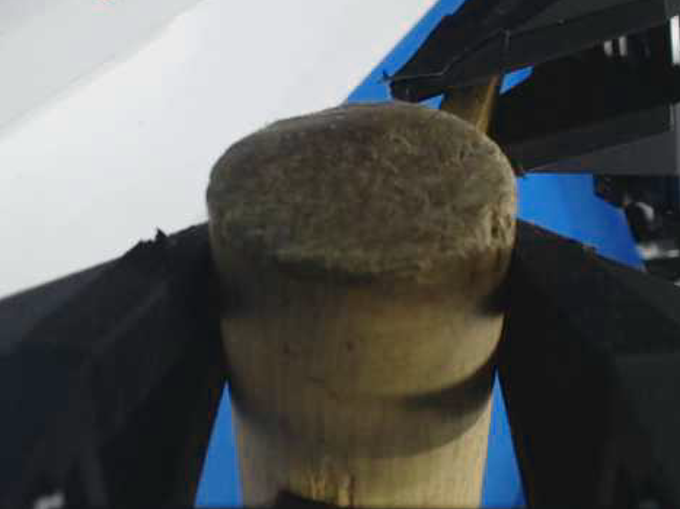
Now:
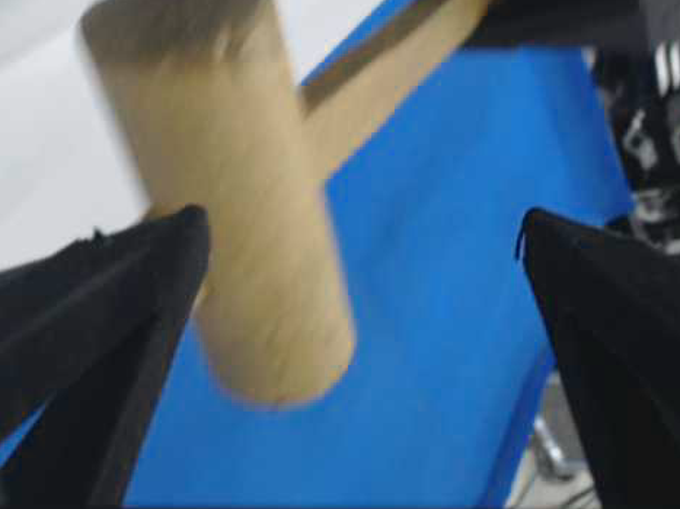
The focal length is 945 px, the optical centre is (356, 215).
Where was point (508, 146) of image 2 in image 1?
hidden
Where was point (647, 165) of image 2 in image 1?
[651, 215]
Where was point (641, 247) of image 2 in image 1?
on the gripper
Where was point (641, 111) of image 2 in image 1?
hidden
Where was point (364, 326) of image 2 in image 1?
hidden
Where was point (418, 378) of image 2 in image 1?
hidden
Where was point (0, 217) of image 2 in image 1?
out of view
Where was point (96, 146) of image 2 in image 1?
[75, 235]
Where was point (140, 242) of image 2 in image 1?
on the gripper
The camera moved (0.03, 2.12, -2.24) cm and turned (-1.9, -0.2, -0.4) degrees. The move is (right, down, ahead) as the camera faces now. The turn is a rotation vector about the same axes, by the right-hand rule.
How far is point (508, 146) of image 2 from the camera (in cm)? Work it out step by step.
Same point in image 1: hidden, so can't triangulate
Depth ≈ 65.8 cm
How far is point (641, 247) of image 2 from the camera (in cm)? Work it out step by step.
Same point in image 1: it moves with the camera, so can't triangulate
Depth ≈ 13.7 cm
